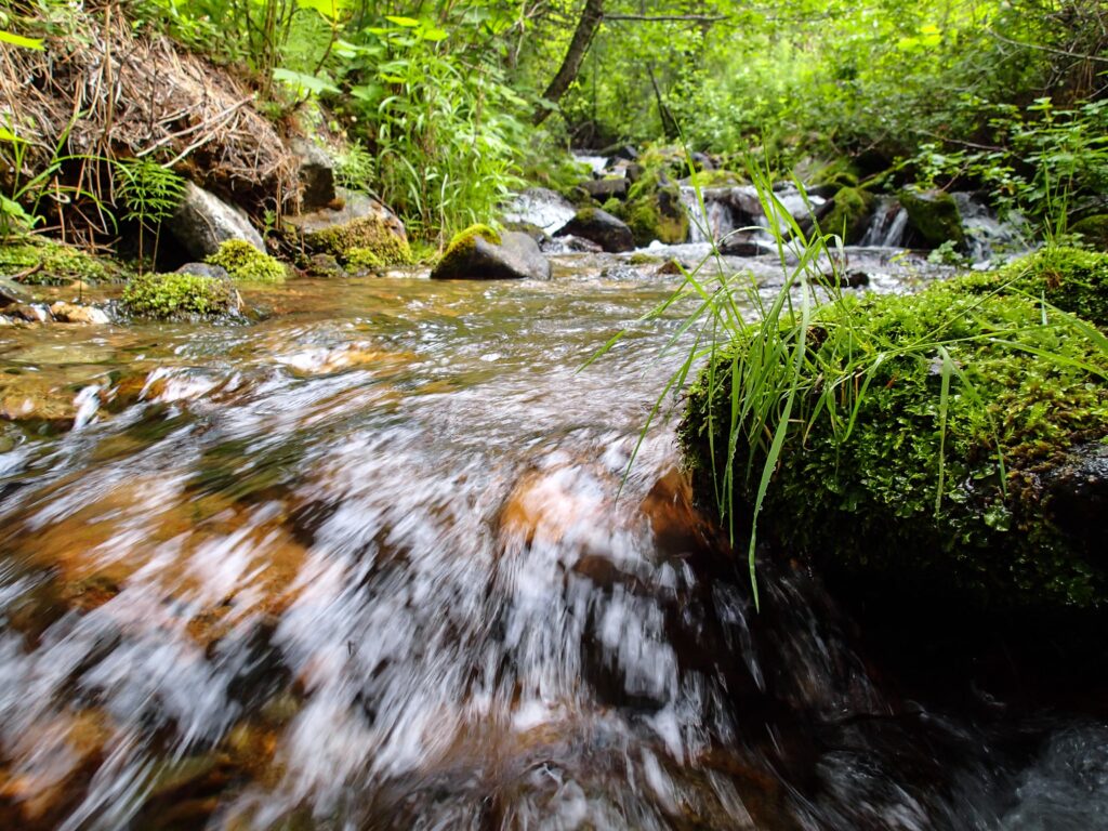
What's the z-distance of the submerged stone at (492, 258) from the camera? -> 6.3 feet
